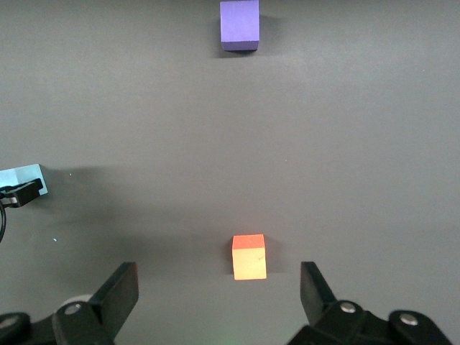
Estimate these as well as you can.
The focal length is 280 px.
**If I poke the blue block at pixel [26, 180] on its left side, will it slide toward the centre of the photo?**
yes

**Moving your eyes downward from the top of the picture, which do you hit first: the purple block at pixel [239, 26] or the blue block at pixel [26, 180]?**
the purple block

**Would moving the blue block at pixel [26, 180] rightward in the camera view bring it horizontally closer to the purple block at pixel [239, 26]?**
yes

